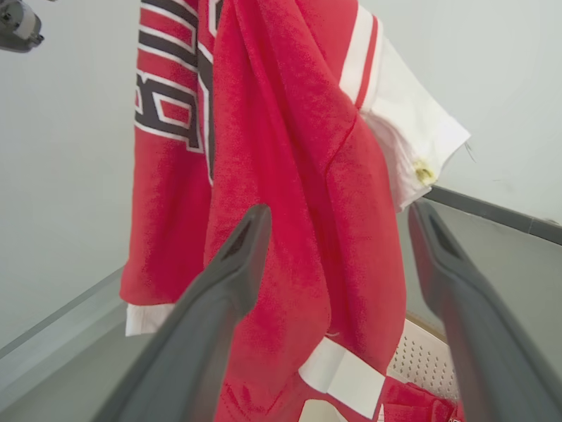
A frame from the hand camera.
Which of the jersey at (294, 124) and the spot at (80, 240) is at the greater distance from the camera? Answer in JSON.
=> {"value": "spot at (80, 240)"}
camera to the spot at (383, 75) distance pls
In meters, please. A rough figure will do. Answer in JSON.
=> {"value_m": 0.15}
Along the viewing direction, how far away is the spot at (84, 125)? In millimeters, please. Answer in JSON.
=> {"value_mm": 650}
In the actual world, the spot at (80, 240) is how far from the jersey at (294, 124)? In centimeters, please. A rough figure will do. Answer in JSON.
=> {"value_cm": 69}
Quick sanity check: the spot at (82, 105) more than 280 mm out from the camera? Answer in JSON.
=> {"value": true}
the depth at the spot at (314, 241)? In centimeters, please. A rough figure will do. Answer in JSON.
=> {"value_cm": 15}
